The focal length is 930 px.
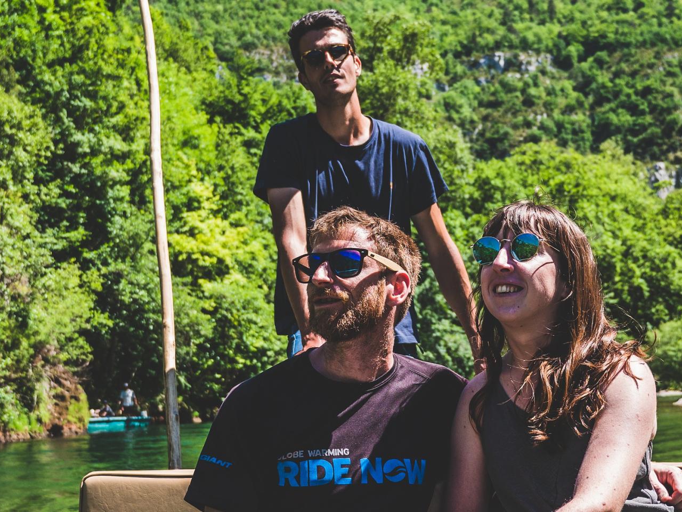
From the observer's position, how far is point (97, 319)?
24.5m

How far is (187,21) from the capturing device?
51.4 meters

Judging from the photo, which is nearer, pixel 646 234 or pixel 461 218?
pixel 461 218

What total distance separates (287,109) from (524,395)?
3765 cm

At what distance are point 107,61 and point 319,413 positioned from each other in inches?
1087

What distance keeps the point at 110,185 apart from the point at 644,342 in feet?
83.7

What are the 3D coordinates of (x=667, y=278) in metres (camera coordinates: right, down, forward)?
(15.20, 1.05, 43.54)

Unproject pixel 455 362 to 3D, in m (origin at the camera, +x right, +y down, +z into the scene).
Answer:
(3.59, 3.36, 29.39)

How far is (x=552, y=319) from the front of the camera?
2.59 m

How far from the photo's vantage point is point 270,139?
365 centimetres

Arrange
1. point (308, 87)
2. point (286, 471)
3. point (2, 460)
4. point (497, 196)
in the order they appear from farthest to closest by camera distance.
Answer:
1. point (497, 196)
2. point (2, 460)
3. point (308, 87)
4. point (286, 471)

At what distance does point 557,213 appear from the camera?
260 centimetres

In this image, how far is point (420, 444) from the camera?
8.53 ft

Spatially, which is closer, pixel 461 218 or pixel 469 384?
pixel 469 384

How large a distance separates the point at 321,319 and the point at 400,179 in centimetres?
128

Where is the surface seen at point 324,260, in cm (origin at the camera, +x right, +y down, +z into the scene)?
(-5, 1, 271)

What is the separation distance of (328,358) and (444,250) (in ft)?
4.61

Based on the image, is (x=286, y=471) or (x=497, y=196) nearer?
(x=286, y=471)

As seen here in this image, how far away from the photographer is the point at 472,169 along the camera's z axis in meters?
35.9

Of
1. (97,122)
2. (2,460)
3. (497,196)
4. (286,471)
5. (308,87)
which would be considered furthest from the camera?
(497,196)

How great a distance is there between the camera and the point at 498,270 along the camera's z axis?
2.57m

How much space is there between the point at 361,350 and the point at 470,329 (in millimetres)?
1085

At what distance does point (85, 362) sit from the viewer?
85.3 feet
